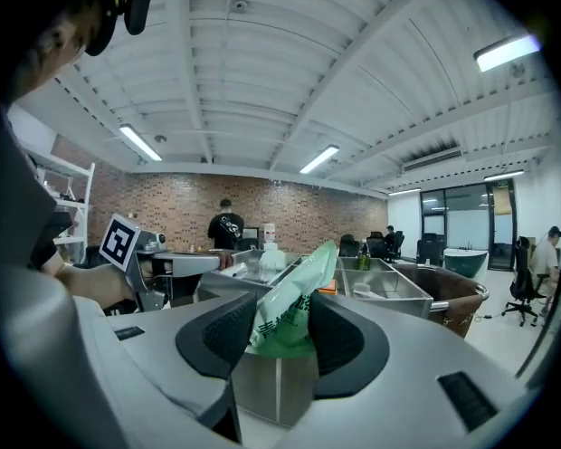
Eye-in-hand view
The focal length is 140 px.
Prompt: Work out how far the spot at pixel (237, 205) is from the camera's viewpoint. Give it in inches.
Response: Estimated at 151.4in.

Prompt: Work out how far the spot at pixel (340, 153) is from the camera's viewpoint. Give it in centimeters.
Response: 328.3cm from the camera.

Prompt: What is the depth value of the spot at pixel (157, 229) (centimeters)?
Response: The depth is 308.4cm.

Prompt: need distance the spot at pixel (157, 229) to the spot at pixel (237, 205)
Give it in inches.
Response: The distance is about 95.3in.

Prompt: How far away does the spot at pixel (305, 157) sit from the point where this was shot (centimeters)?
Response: Its depth is about 365.9cm.

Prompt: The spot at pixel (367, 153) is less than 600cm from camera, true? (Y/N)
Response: Y

